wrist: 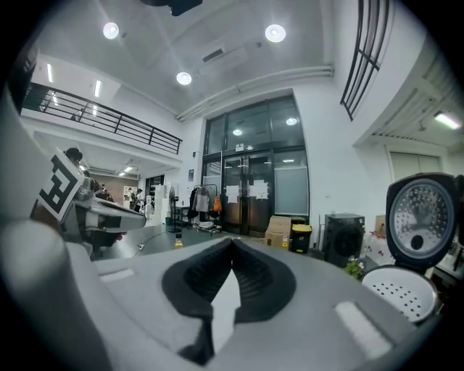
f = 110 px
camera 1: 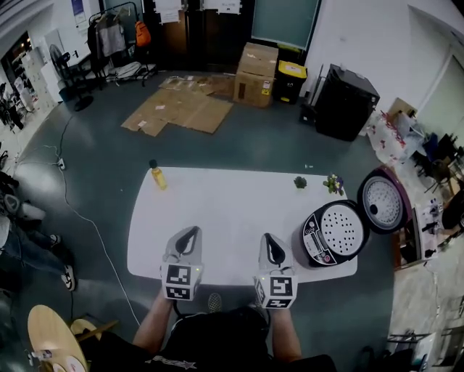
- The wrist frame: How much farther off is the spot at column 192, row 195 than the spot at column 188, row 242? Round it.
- Around 1.1 m.
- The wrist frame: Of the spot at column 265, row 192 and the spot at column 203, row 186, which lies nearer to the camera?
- The spot at column 265, row 192.
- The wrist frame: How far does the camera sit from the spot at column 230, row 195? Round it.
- Around 3.4 m.
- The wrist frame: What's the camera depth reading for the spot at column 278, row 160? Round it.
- Around 2.8 m.
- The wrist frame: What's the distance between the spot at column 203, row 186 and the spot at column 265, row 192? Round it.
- Around 2.0 m.
